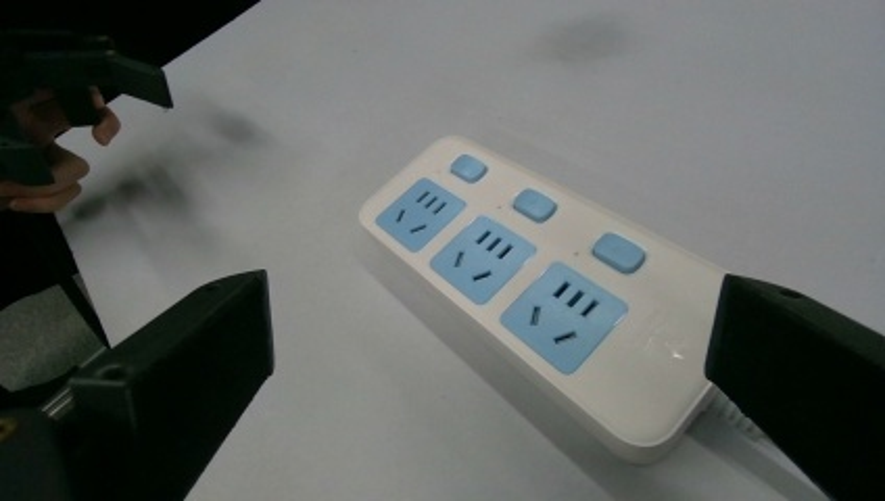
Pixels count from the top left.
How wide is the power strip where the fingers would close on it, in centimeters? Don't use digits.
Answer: Seven centimetres
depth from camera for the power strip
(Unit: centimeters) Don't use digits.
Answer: Seventeen centimetres
